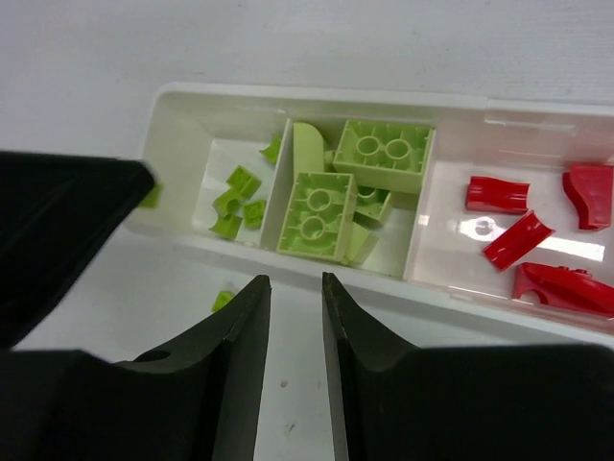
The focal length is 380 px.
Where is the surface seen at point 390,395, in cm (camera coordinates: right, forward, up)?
(0.9, 4.2, -1.8)

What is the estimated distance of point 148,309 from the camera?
29.6 centimetres

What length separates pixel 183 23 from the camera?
0.329m

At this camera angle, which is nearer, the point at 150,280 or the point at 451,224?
the point at 451,224

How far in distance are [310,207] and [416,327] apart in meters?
0.100

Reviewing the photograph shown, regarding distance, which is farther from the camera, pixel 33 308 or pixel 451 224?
pixel 451 224

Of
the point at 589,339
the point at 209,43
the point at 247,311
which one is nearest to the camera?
the point at 247,311

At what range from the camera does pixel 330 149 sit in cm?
23.7

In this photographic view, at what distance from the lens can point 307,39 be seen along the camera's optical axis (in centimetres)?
28.4

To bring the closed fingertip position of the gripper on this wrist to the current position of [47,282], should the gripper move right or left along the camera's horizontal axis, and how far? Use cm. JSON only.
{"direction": "left", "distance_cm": 8.6}

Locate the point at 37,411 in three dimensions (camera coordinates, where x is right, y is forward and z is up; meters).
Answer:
(-0.022, 0.031, -0.015)

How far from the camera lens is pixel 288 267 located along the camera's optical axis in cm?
19.5

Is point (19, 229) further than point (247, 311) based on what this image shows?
Yes

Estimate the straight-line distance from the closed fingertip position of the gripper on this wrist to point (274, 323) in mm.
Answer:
119

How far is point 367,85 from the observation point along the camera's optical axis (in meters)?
0.262

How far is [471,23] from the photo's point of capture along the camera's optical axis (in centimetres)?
24.4

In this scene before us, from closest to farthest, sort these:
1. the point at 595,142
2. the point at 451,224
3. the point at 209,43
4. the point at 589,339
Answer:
the point at 589,339, the point at 595,142, the point at 451,224, the point at 209,43

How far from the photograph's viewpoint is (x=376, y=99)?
193 mm

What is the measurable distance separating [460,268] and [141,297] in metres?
0.237

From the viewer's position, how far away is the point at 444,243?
22.7 centimetres

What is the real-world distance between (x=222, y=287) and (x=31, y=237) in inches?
6.22

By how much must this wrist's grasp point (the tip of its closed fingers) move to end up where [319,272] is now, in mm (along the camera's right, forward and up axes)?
(11, 39, 0)

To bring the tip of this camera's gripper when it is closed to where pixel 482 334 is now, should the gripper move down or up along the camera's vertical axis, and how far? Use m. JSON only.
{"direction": "down", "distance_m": 0.039}

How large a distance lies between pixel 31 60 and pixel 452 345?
1.588 feet

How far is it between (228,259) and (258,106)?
0.111 metres

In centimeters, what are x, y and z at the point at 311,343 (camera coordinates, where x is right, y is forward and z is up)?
(0.2, 24.8, -7.2)

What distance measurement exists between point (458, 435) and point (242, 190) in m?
0.243
